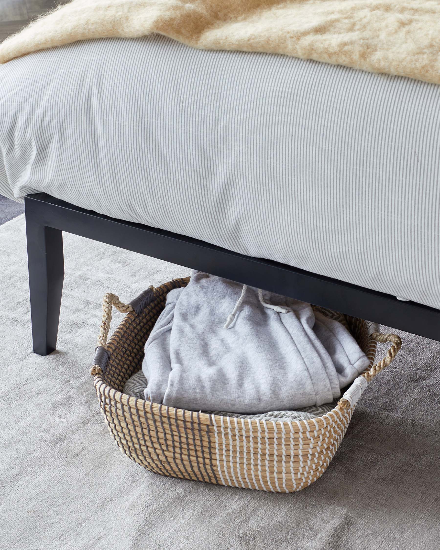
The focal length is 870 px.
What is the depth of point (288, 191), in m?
1.204
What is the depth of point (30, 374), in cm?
158.7
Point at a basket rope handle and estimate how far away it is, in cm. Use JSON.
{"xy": [370, 370], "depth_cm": 130.1}
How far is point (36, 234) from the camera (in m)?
1.540
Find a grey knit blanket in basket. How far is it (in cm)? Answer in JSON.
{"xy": [285, 415], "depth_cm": 127.7}
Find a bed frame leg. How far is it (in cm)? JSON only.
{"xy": [44, 280], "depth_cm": 157.5}
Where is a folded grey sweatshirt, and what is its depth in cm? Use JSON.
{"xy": [246, 351], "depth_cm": 135.9}
